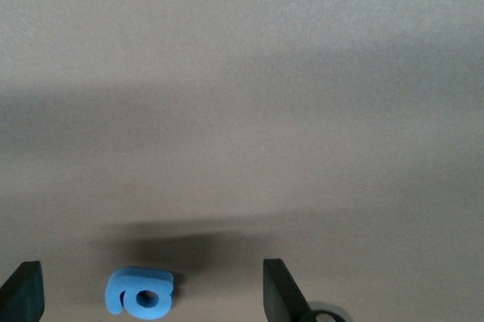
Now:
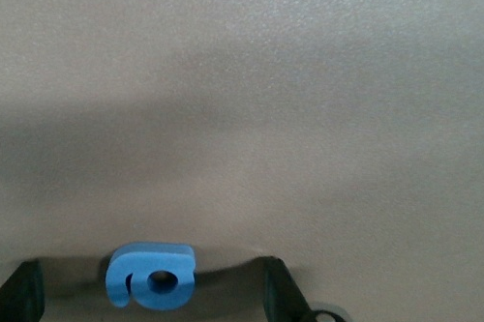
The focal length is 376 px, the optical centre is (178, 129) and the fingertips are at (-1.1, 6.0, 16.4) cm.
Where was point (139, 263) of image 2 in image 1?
[130, 284]
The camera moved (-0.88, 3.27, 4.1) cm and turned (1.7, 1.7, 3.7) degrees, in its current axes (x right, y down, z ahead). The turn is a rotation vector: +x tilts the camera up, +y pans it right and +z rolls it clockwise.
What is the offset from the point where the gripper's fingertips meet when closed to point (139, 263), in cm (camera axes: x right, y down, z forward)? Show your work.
Same point in image 1: (130, 284)
Lens distortion: small
With the camera's turn undone = (130, 284) rotated by (-1.7, -1.7, -3.7) degrees = (129, 301)
Disparity in y = 301 − 263 = 38 px
Pixels from centre = 301 − 129 = 172 px
Depth = (focal length × move down − pixels from centre × move ahead) / disparity = (376 × 3.27 − 172 × 4.1) / 38 = (1229.52 − 705.2) / 38 = 524.32 / 38 = 13.8 cm
Right of the camera = (x − centre x) × depth / focal length = (139 − 178) × 13.8 / 376 = -1.4 cm
Down from the camera = (y − centre y) × depth / focal length = (263 − 129) × 13.8 / 376 = 4.9 cm
Offset = (right, down, depth) − fingertips = (-1.4, 4.9, 13.8) − (-1.1, 6.0, 16.4) = (-0.3, -1.1, -2.6) cm
Between the fingers? maybe
